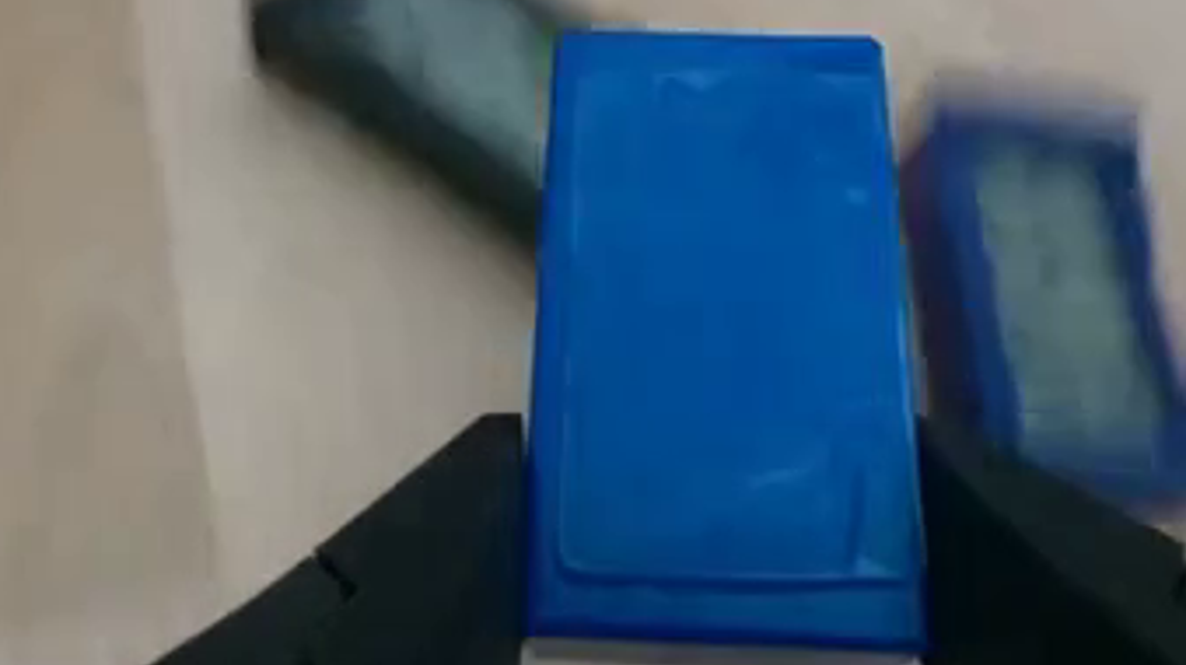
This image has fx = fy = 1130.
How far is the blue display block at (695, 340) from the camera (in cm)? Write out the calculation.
Actual size ≈ 3.4 cm
Endpoints: (538, 338), (908, 345)
Size in the image = sqrt((908 - 538)^2 + (345 - 338)^2) = 370 px
Depth = focal length * actual size / size in the image = 1130 * 3.4 / 370 = 10.4 cm
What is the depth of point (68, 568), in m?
0.13
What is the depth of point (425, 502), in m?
0.08
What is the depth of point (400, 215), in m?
0.16
